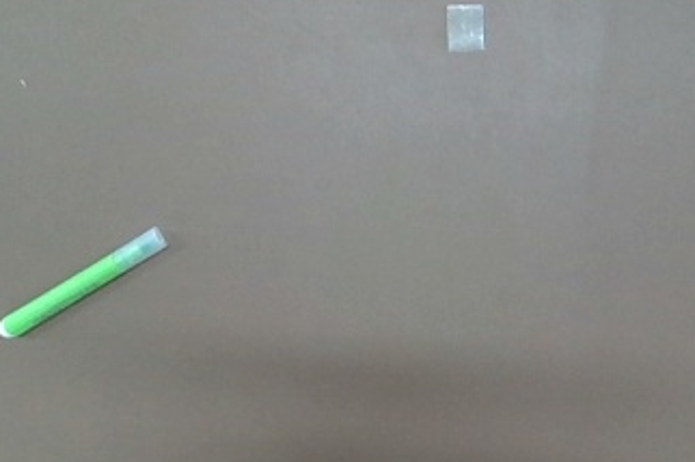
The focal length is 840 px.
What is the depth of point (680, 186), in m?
0.559
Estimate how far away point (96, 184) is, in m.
0.575
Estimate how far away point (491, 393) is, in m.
0.578
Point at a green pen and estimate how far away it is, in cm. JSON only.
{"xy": [147, 245], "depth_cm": 57.5}
